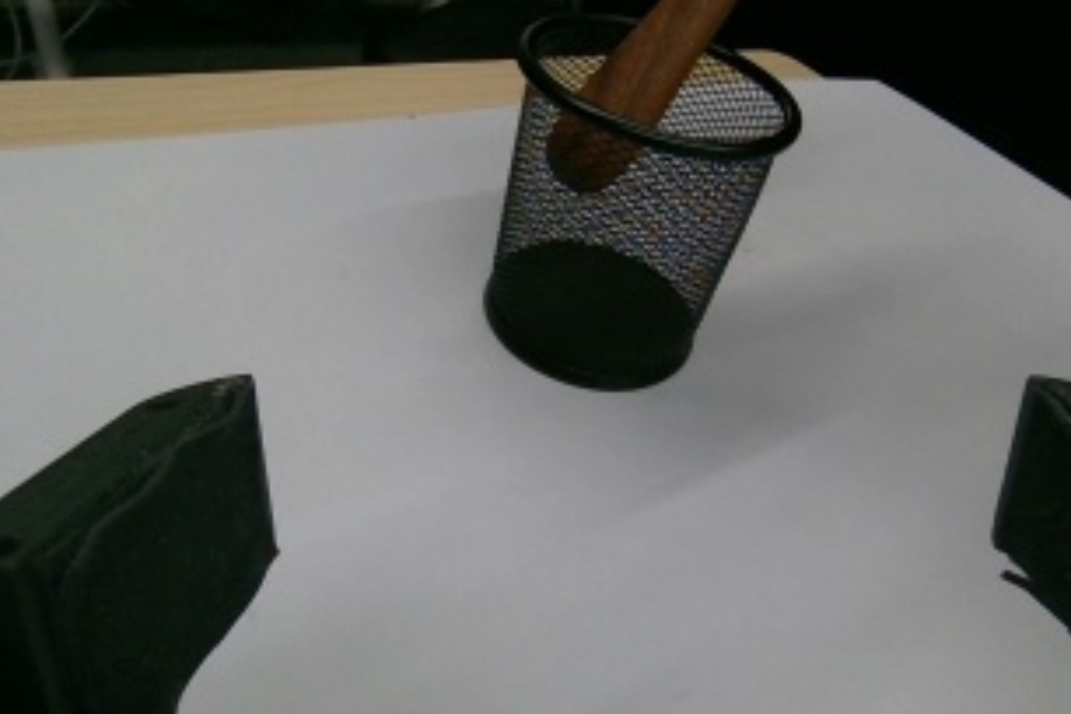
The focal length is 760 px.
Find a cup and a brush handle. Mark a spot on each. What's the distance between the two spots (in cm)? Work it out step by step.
Cup: pixel (614, 253), depth ≈ 23.5 cm
Brush handle: pixel (631, 85), depth ≈ 24.4 cm
Offset in the image plane ≈ 5.6 cm
Depth offset = 24.4 - 23.5 = 0.9 cm
Total distance = sqrt(offset in the image plane^2 + depth offset^2) = sqrt(5.6^2 + 0.9^2) = 5.7 cm
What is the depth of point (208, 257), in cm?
27.0
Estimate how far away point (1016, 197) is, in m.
0.488
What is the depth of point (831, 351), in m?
0.320
